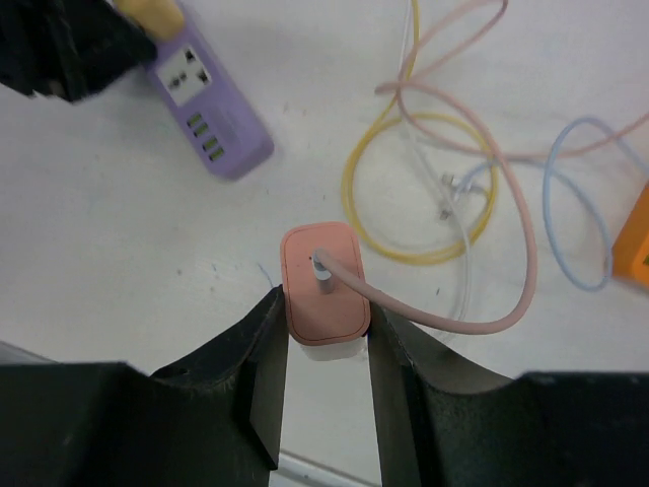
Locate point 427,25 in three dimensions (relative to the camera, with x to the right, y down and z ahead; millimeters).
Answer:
(70, -166, 293)

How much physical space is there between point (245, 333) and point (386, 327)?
3.6cm

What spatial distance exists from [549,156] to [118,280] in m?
0.36

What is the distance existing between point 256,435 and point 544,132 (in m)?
0.29

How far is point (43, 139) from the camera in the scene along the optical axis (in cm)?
34.4

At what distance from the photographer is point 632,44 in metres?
0.27

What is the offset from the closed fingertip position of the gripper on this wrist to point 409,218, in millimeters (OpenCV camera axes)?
(59, -41, 152)

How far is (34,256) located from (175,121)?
0.584ft

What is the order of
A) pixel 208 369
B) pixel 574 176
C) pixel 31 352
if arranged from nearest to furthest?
pixel 208 369 → pixel 574 176 → pixel 31 352

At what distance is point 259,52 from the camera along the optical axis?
312 millimetres

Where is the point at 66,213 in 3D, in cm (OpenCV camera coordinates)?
(-23.2, -3.2, 34.4)

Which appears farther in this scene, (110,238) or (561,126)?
(110,238)

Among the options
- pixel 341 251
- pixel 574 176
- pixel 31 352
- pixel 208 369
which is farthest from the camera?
pixel 31 352

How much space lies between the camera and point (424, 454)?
0.213ft

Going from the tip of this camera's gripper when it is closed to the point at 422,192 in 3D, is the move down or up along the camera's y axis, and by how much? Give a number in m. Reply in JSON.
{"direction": "up", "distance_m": 0.061}

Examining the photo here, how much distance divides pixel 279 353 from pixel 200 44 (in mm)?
262

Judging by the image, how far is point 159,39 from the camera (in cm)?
28.8

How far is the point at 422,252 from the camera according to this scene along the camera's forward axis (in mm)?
301

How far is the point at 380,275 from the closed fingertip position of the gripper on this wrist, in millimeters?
162

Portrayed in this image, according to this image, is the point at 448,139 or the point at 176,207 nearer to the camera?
the point at 448,139

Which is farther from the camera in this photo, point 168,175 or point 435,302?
point 168,175

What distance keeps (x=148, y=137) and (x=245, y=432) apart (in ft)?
1.03

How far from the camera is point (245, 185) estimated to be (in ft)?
1.05

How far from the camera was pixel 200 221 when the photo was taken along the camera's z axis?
0.33 metres

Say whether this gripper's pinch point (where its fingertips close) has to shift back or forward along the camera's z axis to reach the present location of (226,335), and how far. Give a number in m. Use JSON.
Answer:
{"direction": "back", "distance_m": 0.052}

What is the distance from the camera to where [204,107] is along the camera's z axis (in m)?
0.29

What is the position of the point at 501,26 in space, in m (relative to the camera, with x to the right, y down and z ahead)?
(0.122, -0.161, 0.285)
